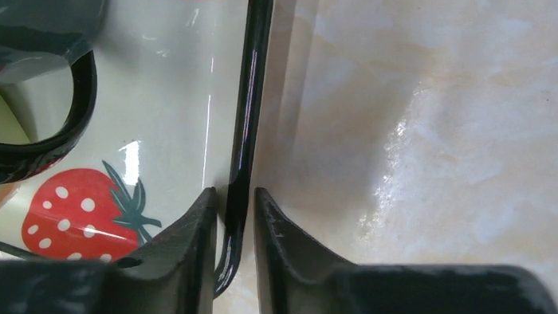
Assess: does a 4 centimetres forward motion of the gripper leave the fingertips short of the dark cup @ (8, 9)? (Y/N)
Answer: N
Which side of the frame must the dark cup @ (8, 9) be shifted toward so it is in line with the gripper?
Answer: right
